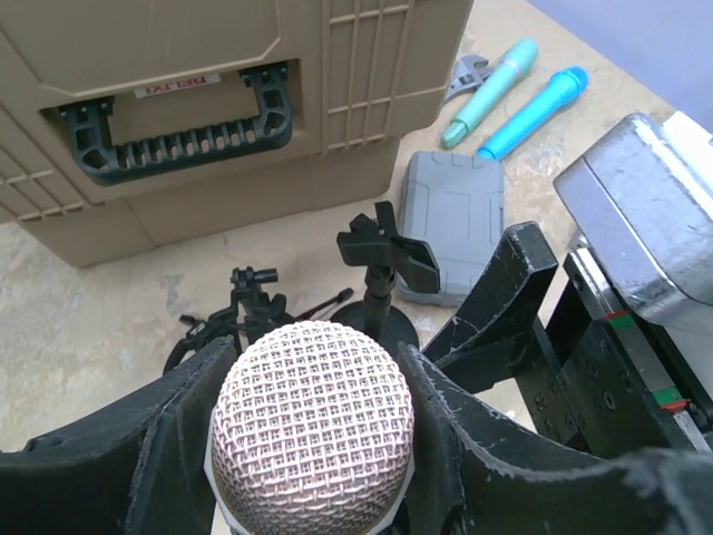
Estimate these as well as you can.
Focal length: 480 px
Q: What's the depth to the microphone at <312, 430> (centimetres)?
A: Depth: 9.8 cm.
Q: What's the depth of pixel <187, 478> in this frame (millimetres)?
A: Around 100 mm.
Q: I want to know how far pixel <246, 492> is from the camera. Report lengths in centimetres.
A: About 9.4 cm from the camera.
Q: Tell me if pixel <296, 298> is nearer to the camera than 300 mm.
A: No.
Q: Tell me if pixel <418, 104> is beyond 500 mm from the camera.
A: No.
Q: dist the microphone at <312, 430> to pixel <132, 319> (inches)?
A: Around 20.1 in.
